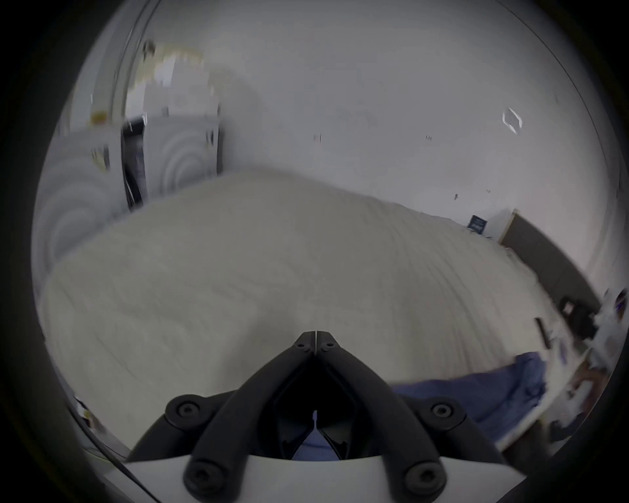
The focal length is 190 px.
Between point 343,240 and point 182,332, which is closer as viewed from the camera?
point 182,332

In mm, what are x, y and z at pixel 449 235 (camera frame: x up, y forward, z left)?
(80, 741, -648)

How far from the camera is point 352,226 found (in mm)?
509

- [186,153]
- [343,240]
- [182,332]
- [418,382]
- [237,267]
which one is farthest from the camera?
[186,153]

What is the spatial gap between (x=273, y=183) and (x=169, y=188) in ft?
1.69

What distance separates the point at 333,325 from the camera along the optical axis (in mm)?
254

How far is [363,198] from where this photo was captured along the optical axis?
2.545 ft

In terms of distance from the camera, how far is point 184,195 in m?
0.43

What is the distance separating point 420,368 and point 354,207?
1.783 feet

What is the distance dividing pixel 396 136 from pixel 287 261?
3.341 ft

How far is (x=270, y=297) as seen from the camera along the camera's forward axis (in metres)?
0.27

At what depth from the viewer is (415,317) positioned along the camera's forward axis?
0.979 feet

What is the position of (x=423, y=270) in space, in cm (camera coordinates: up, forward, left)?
(-4.8, 42.5, -27.8)

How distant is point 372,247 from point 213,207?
0.42 metres

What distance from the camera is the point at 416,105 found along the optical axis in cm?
74.0

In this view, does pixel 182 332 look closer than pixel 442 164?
Yes

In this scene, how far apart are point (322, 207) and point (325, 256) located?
0.25 metres

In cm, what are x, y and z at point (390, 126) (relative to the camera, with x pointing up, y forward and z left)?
(71.7, 85.0, -43.2)

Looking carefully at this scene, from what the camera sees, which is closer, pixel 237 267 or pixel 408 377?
pixel 408 377

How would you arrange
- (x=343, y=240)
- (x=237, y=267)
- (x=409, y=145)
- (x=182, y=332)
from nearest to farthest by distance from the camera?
(x=182, y=332), (x=237, y=267), (x=343, y=240), (x=409, y=145)

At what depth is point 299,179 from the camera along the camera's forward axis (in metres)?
0.77

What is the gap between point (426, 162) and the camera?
3.028ft

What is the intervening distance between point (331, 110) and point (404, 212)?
700mm
